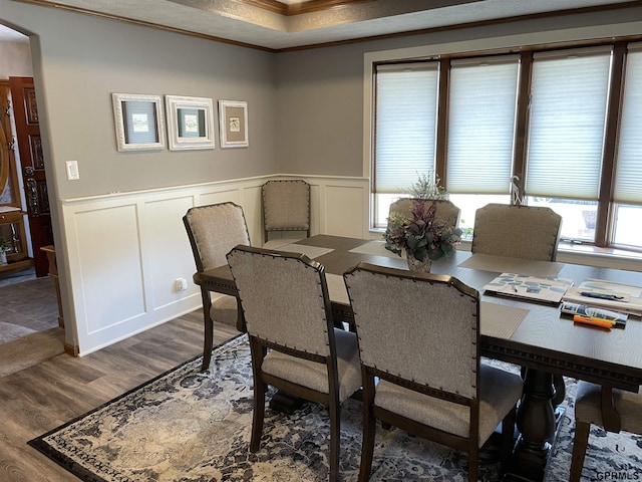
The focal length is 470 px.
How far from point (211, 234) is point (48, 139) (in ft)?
4.06

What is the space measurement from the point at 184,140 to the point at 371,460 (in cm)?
294

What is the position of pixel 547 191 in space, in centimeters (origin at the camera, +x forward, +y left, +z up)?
(385, -183, 40)

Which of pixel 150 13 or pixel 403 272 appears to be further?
pixel 150 13

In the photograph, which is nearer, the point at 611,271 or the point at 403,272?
the point at 403,272

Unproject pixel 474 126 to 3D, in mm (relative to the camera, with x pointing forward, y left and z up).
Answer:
(4043, -1312, 978)

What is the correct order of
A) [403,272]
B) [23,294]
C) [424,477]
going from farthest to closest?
[23,294] → [424,477] → [403,272]

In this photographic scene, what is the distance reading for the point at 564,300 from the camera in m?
1.99

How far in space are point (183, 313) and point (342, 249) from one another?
183 cm

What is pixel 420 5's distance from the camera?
337 centimetres

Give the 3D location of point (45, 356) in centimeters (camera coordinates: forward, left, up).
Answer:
(335, 194, -82)

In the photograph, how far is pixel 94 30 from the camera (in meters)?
3.22

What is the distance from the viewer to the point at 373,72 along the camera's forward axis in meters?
4.33

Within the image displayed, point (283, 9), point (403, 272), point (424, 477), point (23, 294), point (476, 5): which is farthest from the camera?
point (23, 294)

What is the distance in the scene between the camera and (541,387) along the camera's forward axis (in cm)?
196

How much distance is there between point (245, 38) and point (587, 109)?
2853 mm

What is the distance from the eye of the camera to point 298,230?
483 centimetres

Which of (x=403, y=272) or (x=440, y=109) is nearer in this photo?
(x=403, y=272)

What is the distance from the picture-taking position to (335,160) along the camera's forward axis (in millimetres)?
4668

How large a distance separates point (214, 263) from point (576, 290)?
1.96 meters

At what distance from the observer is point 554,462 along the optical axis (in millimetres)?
2160

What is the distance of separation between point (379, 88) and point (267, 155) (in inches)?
51.8

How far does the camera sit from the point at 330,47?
176 inches
